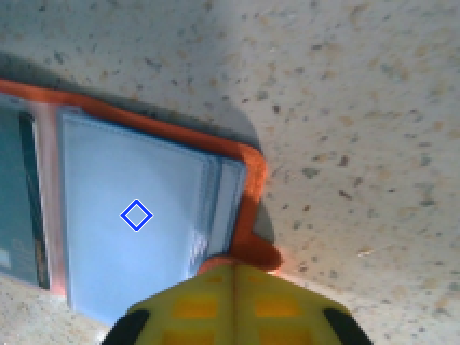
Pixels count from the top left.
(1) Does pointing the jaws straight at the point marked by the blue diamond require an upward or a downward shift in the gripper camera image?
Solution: Up, toward the point marked by the blue diamond.
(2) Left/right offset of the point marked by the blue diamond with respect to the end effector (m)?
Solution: Looks like 0.035 m left.
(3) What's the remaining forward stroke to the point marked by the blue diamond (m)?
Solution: 0.016 m forward.
